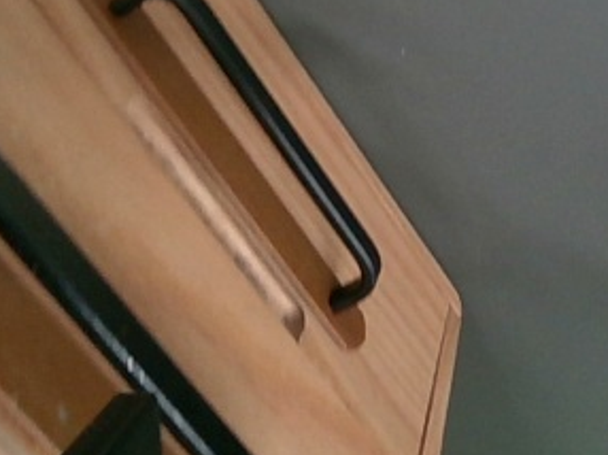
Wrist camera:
Looking at pixel column 307, row 49 and pixel column 122, row 277, the one further back is pixel column 307, row 49.
Seen from the camera, pixel column 230, row 66 lies at a depth of 34 cm.
Pixel column 375, row 360 has a depth from the camera of 40 cm.
The distance between the camera and pixel column 79, row 122 comes out to 30 cm.
From pixel column 79, row 122 to pixel column 222, row 192 it is 7 cm.
